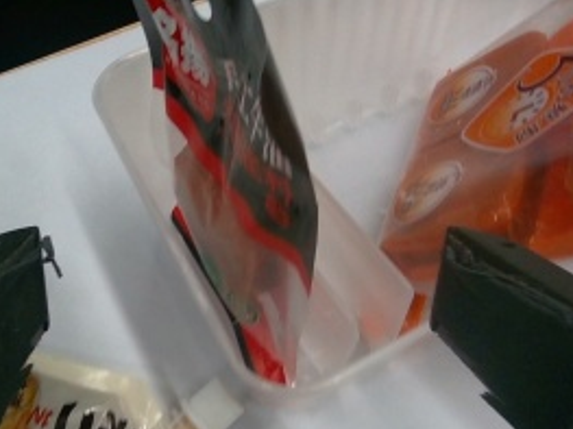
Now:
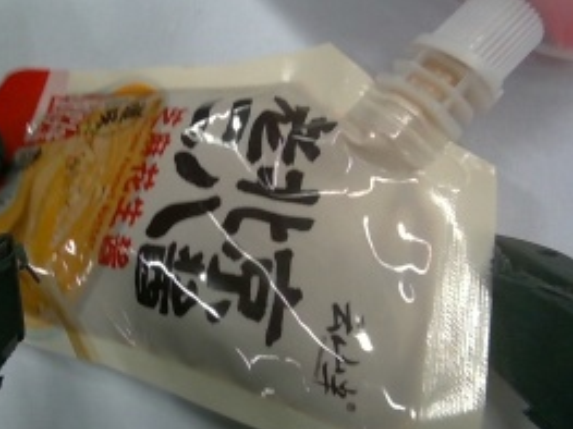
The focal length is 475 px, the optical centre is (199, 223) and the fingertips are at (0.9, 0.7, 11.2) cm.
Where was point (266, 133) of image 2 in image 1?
out of view
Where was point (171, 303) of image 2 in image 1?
out of view
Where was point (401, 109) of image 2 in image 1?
out of view
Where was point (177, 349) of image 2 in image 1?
out of view
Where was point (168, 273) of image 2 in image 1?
out of view
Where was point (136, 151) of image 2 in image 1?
out of view
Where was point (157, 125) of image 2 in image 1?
[31, 423]
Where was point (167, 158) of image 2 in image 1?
out of view
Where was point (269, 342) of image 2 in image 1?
out of view
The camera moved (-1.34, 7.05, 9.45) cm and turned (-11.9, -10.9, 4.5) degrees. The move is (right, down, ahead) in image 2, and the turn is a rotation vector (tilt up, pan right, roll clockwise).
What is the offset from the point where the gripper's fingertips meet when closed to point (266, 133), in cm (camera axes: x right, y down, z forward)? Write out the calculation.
Match in image 1: out of view, so can't triangulate
Depth by eye ≈ 11.5 cm
Right of the camera = (x − centre x) × depth ÷ focal length = (266 − 199) × 11.5 ÷ 475 = 1.6 cm
Down from the camera = (y − centre y) × depth ÷ focal length = (133 − 223) × 11.5 ÷ 475 = -2.2 cm
Offset = (right, down, depth) − fingertips = (1.6, -2.2, 11.5) − (0.9, 0.7, 11.2) = (0.7, -2.9, 0.3) cm
Would the fingertips close on that exact spot? no
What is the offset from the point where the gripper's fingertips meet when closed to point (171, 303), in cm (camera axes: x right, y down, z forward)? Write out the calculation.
Match in image 1: out of view, so can't triangulate
Depth by eye ≈ 10.8 cm
Right of the camera = (x − centre x) × depth ÷ focal length = (171 − 199) × 10.8 ÷ 475 = -0.6 cm
Down from the camera = (y − centre y) × depth ÷ focal length = (303 − 223) × 10.8 ÷ 475 = 1.8 cm
Offset = (right, down, depth) − fingertips = (-0.6, 1.8, 10.8) − (0.9, 0.7, 11.2) = (-1.5, 1.1, -0.4) cm
Would the fingertips close on that exact spot? yes
